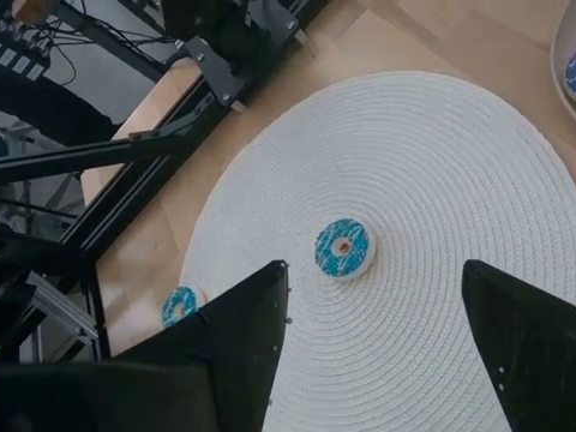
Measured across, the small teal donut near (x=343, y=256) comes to 5 cm.
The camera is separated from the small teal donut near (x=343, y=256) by 30 cm.
